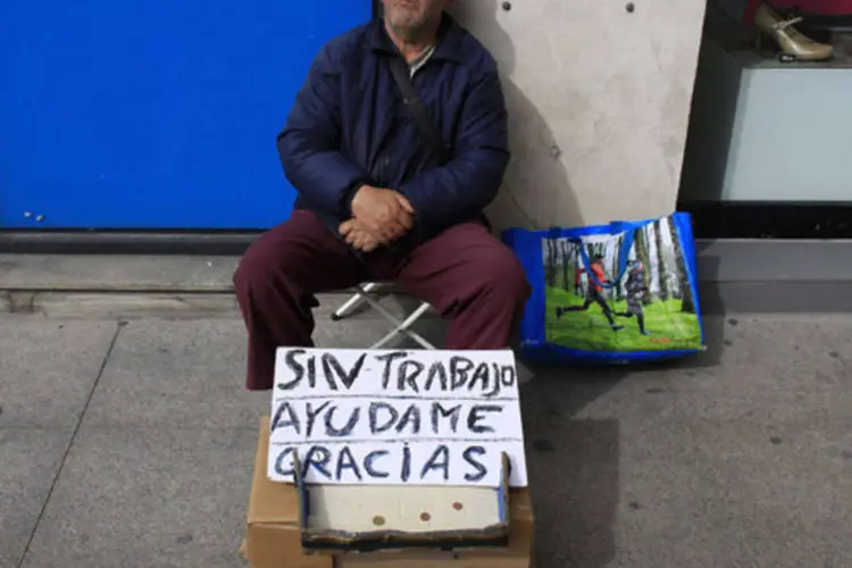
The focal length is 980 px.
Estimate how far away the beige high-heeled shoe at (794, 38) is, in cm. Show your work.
Edges: (760, 3), (822, 60)
Real size parallel to the image plane ≈ 32.3 cm
Size in pixels = √((822 − 760)² + (60 − 3)²) = 84 px
Distance from the camera = focal length × real size ÷ size in pixels = 980 × 32.3 ÷ 84 = 376.8 cm
